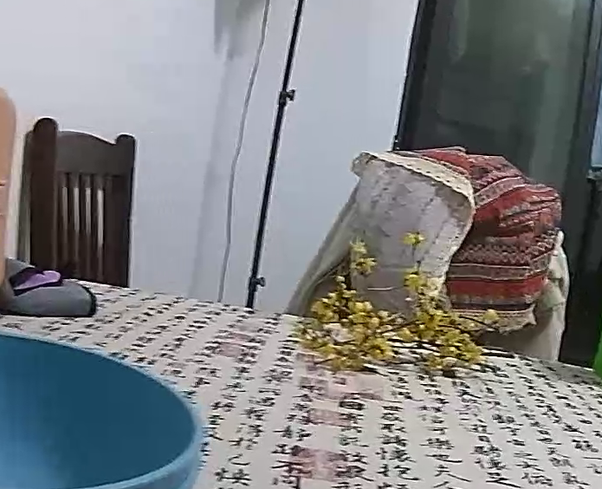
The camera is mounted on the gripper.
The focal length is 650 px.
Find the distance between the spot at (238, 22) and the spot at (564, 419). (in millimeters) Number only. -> 1831
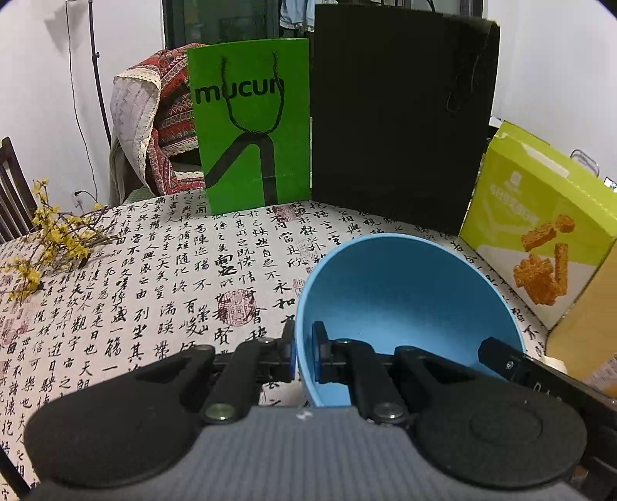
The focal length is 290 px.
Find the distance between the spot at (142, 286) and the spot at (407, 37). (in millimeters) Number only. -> 483
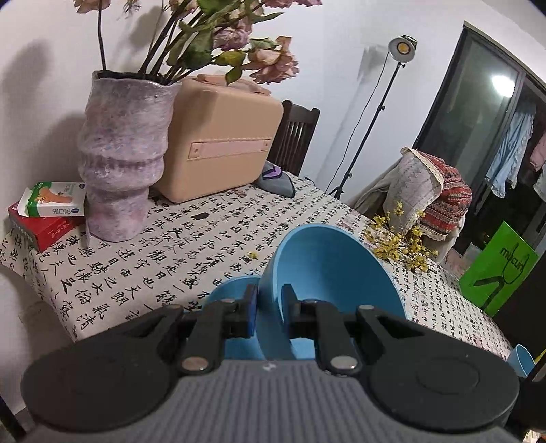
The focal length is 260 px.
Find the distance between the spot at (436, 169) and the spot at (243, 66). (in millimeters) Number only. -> 1144
